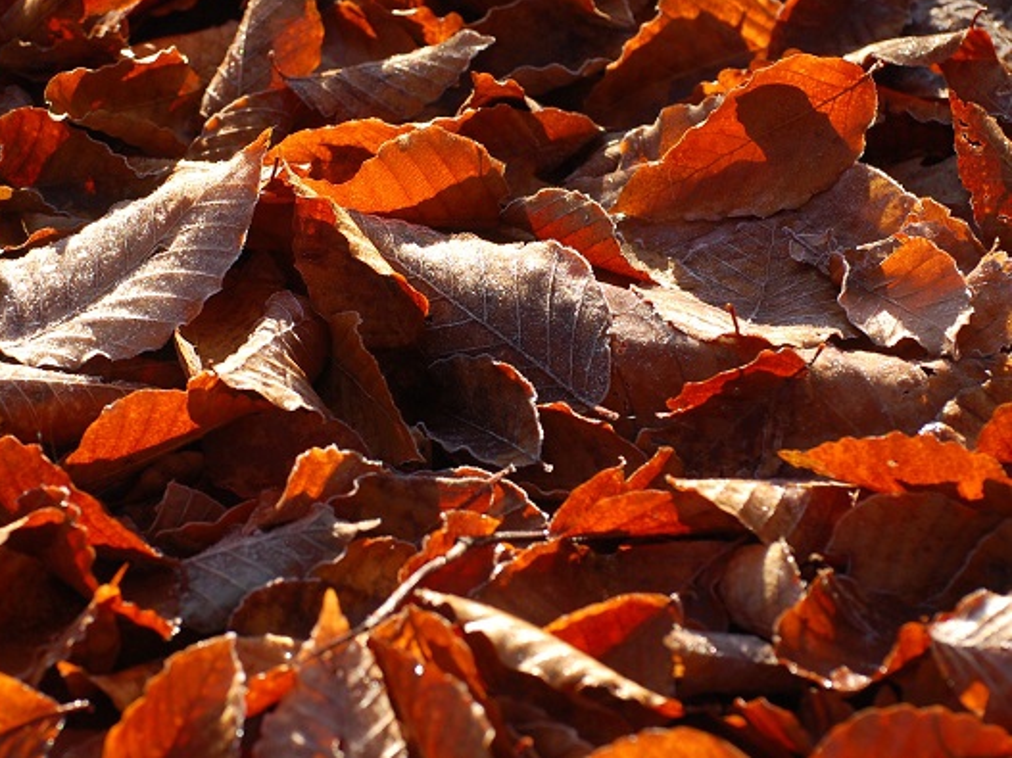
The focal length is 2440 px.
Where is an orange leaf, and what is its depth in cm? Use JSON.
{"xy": [761, 144], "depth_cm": 60.4}
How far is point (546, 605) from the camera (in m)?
0.50
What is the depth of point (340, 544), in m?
0.50
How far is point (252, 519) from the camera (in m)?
0.52
